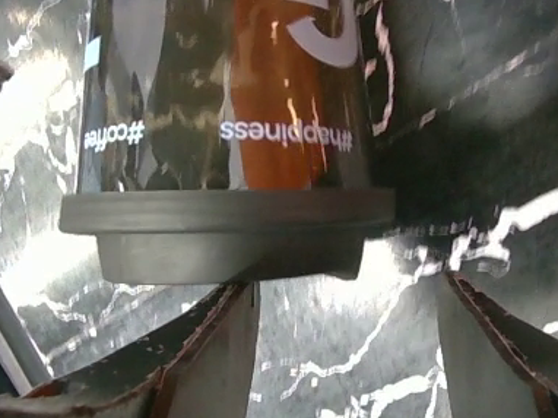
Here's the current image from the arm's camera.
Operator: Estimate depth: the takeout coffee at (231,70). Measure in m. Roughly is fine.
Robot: 0.12 m
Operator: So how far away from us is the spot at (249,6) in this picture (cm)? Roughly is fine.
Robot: 13 cm
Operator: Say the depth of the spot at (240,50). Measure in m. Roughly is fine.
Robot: 0.12 m
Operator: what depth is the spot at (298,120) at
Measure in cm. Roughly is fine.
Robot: 13 cm
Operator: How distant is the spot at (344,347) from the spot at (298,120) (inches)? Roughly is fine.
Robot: 4 in
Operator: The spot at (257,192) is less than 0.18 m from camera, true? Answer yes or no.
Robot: Yes
